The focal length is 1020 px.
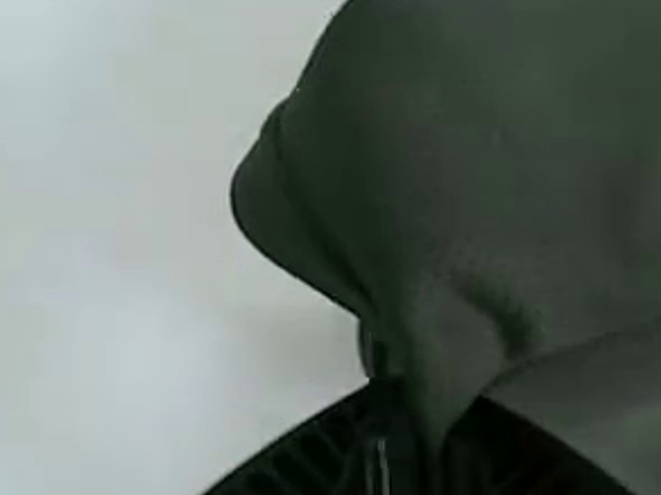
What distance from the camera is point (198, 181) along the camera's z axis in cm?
27.6

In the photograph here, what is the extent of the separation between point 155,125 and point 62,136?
27mm

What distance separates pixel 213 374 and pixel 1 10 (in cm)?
11.0

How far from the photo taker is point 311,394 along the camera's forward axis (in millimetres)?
277

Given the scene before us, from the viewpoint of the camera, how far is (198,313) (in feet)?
0.93

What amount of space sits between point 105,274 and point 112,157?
33mm

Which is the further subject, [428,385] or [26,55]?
[26,55]

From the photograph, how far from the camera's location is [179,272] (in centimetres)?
28.3

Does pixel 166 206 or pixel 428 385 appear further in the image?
pixel 166 206

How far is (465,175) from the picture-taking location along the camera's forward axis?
133 mm

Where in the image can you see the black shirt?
(659, 213)

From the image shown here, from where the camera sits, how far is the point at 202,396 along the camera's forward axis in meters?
0.29

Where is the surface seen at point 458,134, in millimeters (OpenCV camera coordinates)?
(17, -15, 134)

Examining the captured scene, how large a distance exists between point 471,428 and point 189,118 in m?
0.17

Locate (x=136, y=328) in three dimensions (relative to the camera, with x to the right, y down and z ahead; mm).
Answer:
(-52, 22, 291)

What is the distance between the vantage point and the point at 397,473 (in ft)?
0.41

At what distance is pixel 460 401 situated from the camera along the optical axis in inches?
5.22
